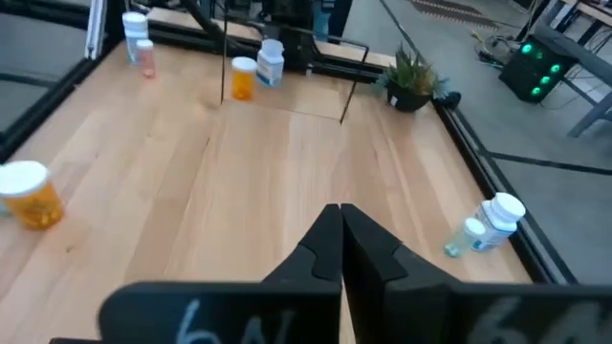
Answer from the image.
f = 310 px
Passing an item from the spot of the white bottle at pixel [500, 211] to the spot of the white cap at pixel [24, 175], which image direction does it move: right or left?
left
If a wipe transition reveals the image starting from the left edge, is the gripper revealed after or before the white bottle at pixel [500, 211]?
before
